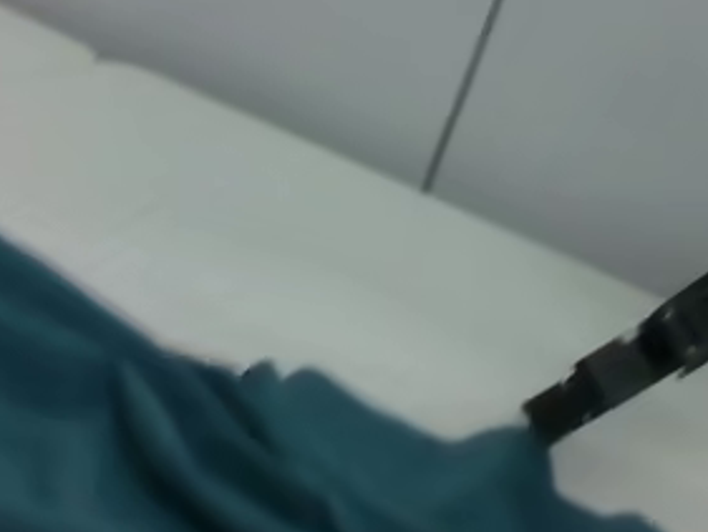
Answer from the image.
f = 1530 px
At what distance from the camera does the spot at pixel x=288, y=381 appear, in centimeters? About 53.2 centimeters.
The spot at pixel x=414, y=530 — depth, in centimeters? It's roughly 45.6 centimeters from the lens.
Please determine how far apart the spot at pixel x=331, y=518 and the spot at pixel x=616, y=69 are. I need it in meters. Close to 0.454 meters.
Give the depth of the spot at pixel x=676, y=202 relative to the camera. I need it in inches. Close to 33.5 inches.
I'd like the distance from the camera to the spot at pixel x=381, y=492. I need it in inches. Its depth is about 18.8 inches.
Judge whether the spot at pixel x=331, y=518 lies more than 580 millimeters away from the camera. no
